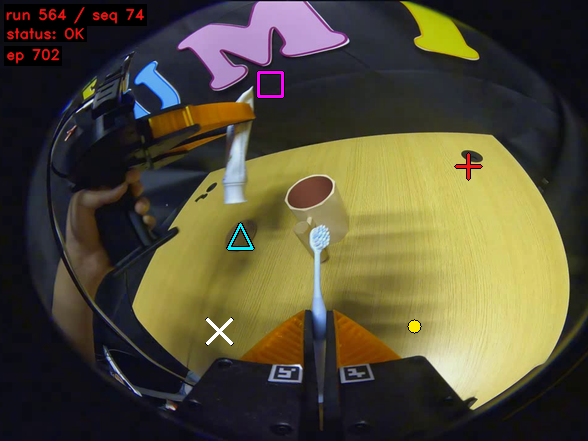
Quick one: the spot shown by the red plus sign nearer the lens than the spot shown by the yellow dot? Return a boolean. false
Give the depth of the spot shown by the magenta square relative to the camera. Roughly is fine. 37cm or so.
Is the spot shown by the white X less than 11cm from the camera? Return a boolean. false
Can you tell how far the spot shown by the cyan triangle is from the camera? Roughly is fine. 43cm, roughly.
